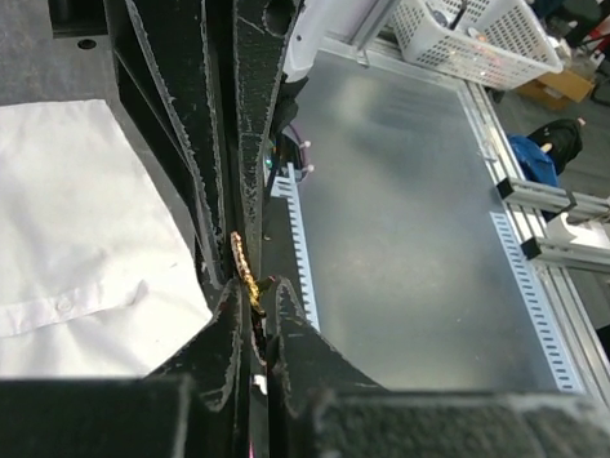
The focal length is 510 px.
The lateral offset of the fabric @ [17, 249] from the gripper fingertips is 22 centimeters to the left.
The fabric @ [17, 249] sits 45 centimeters from the camera.
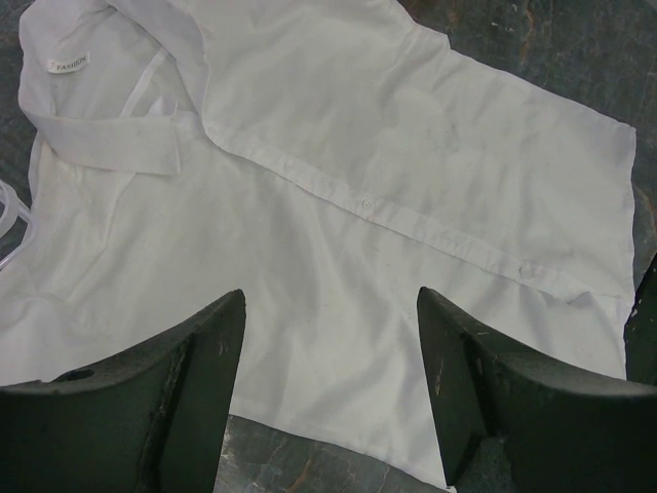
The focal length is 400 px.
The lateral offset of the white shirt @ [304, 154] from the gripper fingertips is 3 centimeters to the left.
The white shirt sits 40 centimeters from the camera.
